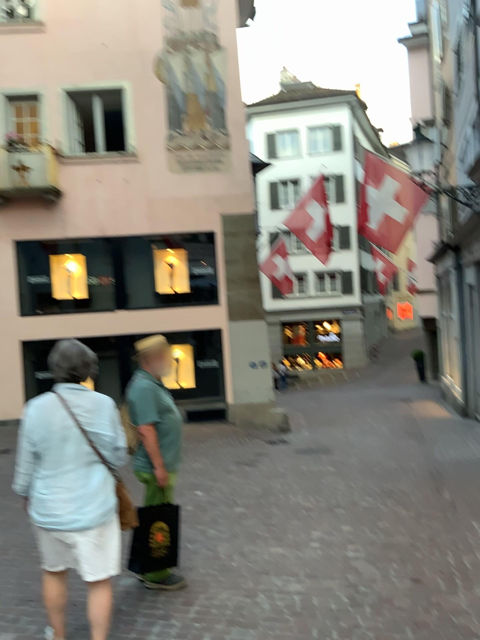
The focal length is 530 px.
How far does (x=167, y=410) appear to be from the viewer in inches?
148

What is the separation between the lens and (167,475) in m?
3.70

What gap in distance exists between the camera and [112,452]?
8.83ft

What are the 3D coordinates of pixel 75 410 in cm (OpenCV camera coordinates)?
(-81, 48, 262)

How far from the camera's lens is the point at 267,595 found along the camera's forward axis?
141 inches

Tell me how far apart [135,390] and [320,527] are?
2.37 meters

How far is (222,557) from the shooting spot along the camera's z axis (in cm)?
428

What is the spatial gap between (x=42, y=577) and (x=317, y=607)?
5.61ft

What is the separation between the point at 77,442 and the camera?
2.59 m

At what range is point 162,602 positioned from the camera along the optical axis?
11.4ft

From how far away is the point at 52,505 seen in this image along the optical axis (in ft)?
8.46

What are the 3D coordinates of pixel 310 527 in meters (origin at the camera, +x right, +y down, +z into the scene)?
(0.66, 1.98, 4.92)

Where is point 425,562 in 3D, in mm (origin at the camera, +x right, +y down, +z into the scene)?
(1432, 1920, 4105)

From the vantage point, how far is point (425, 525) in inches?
193
